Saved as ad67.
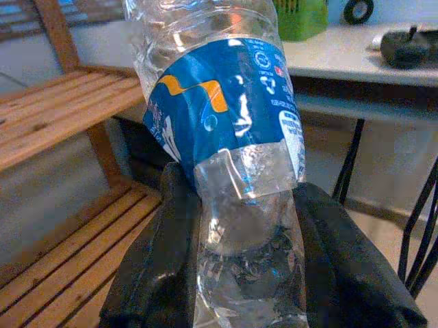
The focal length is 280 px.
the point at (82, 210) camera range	93.6 centimeters
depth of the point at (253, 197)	8.4 centimeters
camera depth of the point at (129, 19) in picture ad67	11.8 centimeters
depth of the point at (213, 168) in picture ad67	8.2 centimeters
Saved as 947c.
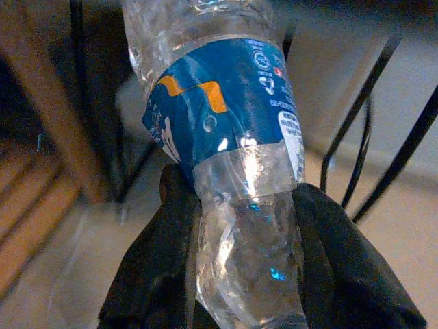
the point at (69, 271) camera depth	68.1 centimeters
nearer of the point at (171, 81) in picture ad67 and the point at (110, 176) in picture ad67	the point at (171, 81) in picture ad67
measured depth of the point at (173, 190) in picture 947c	8.3 centimeters
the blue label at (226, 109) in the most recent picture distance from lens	8.1 centimeters
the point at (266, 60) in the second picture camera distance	8.9 centimeters
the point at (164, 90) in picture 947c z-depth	9.5 centimeters
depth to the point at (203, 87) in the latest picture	8.5 centimeters
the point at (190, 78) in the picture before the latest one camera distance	8.9 centimeters
